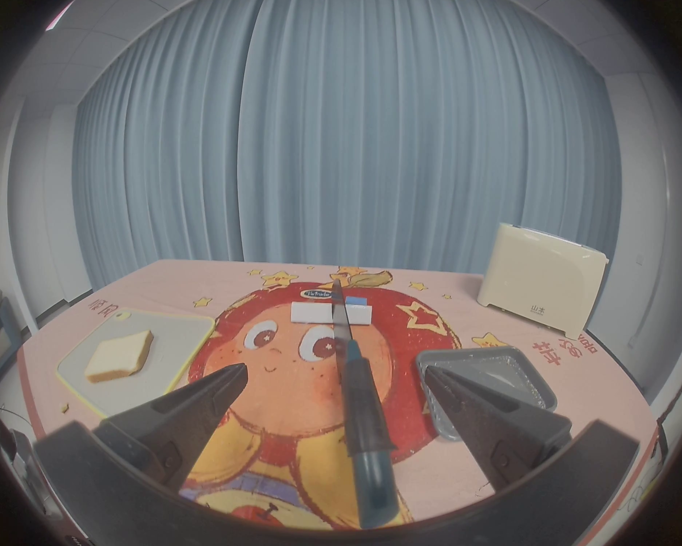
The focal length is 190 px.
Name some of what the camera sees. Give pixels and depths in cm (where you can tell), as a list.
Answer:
- black-bladed knife (359,392)
- grey tray (474,353): 19.5 cm
- white block (308,313): 26.4 cm

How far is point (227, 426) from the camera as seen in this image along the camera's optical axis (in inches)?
4.65

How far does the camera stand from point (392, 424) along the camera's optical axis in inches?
5.21

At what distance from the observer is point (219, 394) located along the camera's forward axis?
65mm

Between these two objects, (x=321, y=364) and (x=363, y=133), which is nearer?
(x=321, y=364)

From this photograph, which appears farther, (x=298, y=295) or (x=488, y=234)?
(x=488, y=234)

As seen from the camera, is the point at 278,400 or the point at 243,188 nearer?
the point at 278,400

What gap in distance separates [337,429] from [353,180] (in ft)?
3.040

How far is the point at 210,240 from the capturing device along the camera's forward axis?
3.285 feet

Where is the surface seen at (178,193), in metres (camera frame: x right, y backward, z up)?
(-1.044, -0.921, 0.519)

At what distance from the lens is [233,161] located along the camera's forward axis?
0.832 m

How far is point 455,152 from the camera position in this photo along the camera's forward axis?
76.7 cm

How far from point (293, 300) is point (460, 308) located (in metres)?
0.305

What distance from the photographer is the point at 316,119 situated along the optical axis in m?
0.747

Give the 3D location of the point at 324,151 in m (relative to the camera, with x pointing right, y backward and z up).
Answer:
(-0.077, -0.808, 0.582)

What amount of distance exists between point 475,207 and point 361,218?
2.060ft

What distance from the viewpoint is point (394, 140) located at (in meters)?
0.768

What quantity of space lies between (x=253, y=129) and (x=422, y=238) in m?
1.049
